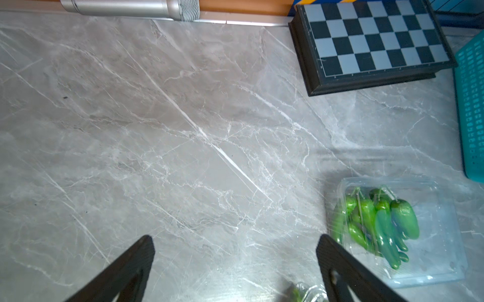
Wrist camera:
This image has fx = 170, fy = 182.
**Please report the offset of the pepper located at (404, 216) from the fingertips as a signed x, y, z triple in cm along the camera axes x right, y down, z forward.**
(23.4, 3.9, 14.2)

